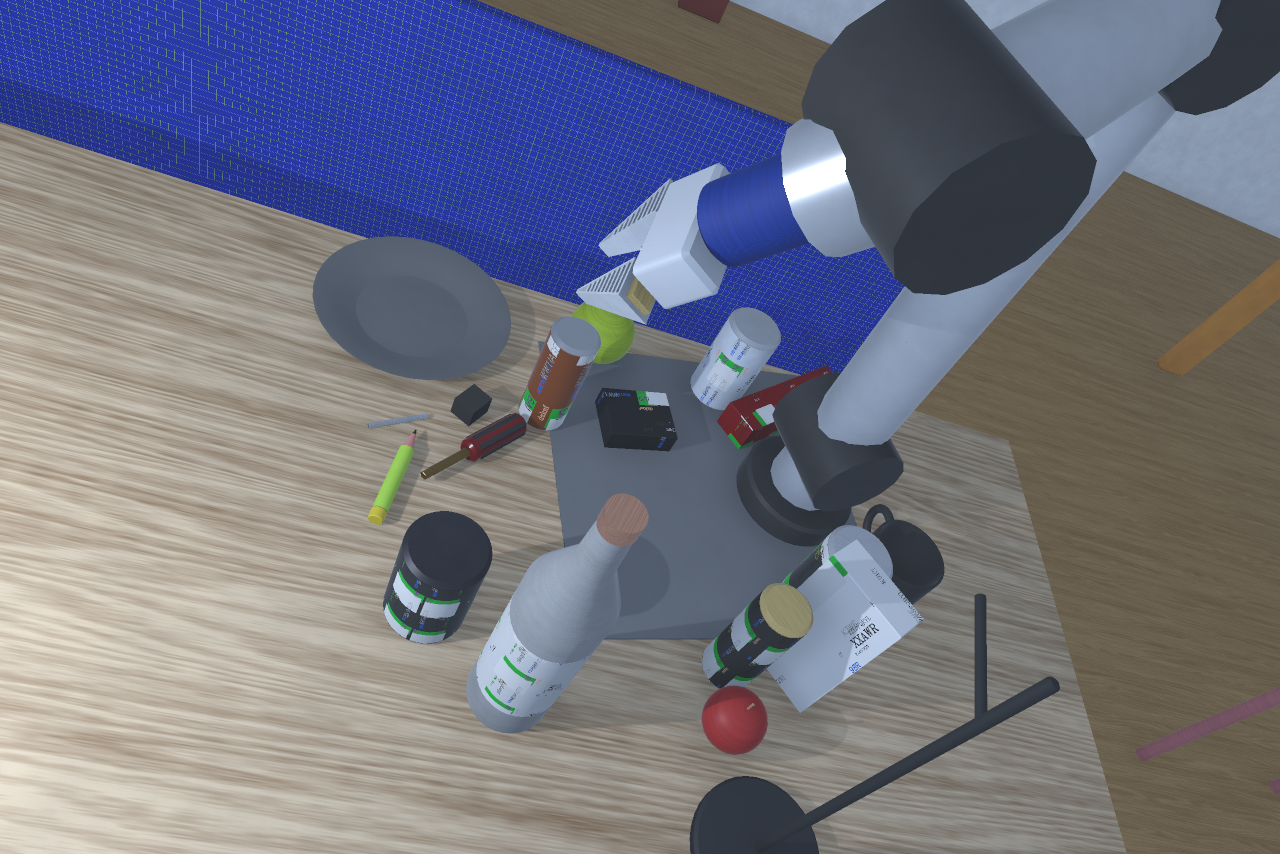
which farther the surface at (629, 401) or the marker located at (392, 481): the surface at (629, 401)
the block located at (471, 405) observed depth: 939 millimetres
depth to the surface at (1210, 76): 574 millimetres
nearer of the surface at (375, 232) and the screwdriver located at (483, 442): the screwdriver located at (483, 442)
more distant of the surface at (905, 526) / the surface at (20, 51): the surface at (20, 51)
